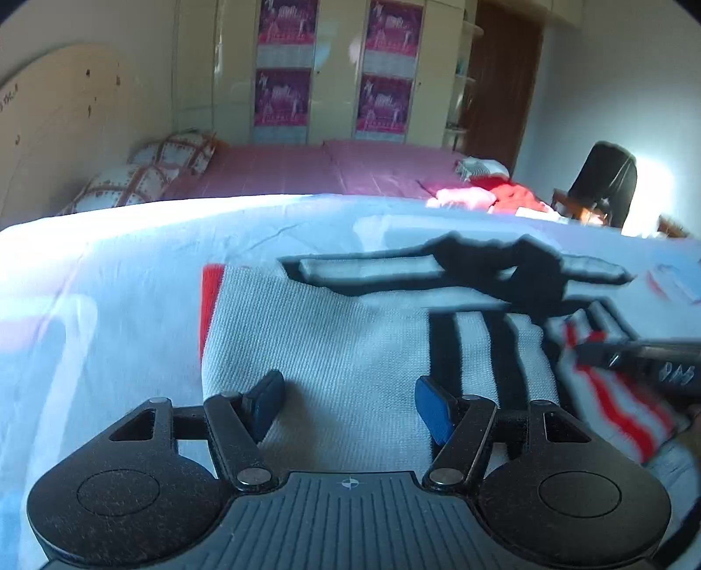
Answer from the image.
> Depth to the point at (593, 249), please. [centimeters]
Approx. 35.5 centimeters
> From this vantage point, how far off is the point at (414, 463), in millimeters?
Approx. 127 millimeters
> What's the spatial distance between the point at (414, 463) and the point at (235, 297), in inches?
Approx. 4.8 inches
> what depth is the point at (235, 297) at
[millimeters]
Approx. 171 millimeters
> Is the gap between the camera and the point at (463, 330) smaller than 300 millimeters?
Yep
